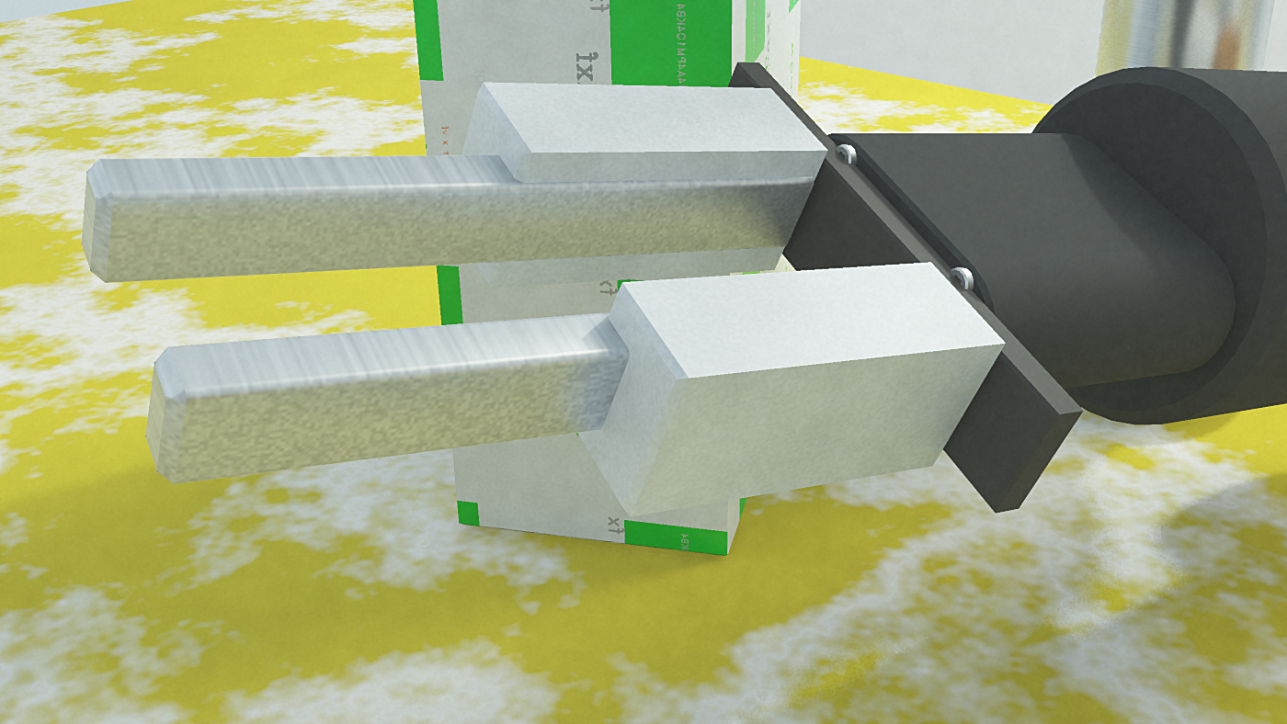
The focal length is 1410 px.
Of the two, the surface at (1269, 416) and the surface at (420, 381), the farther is the surface at (1269, 416).
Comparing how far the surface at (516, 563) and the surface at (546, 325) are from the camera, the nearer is the surface at (546, 325).
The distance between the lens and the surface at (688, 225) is 23 cm.
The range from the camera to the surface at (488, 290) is 32 cm.
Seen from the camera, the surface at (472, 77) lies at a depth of 30 cm.
